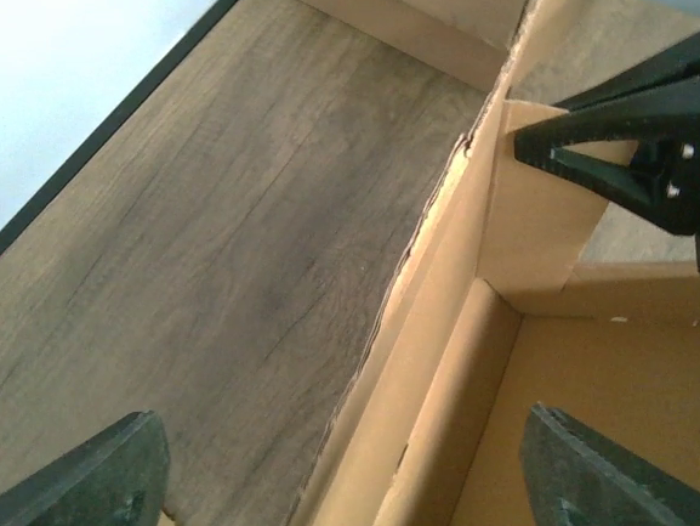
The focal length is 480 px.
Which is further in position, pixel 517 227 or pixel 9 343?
pixel 9 343

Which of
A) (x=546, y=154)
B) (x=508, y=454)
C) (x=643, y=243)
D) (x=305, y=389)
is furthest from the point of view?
(x=643, y=243)

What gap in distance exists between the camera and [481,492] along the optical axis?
29.5 cm

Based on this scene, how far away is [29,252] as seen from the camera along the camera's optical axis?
417 millimetres

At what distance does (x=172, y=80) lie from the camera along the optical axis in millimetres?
483

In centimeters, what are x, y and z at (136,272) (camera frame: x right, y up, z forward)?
(-18.4, -0.8, 40.5)

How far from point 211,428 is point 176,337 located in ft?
0.259

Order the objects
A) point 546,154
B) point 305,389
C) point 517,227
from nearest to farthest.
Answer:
point 546,154
point 517,227
point 305,389

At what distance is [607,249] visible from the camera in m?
0.397

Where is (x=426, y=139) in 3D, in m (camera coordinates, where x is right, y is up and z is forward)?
(0.071, 0.115, 0.445)

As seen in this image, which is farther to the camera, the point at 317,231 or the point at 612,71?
the point at 612,71

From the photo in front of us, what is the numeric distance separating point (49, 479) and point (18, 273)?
16.81 inches

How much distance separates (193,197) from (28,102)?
161mm

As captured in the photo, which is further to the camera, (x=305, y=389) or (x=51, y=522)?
(x=305, y=389)

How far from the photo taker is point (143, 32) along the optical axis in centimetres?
47.4

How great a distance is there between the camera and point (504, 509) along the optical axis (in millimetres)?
276

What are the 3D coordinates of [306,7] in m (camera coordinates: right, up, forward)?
(-0.048, 0.276, 0.513)

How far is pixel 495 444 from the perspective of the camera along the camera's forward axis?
0.306 m

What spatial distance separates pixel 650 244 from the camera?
39.7 centimetres

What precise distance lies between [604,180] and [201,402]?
1.015ft

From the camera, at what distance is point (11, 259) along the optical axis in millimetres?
415

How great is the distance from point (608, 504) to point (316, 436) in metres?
0.307

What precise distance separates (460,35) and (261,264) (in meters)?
0.264
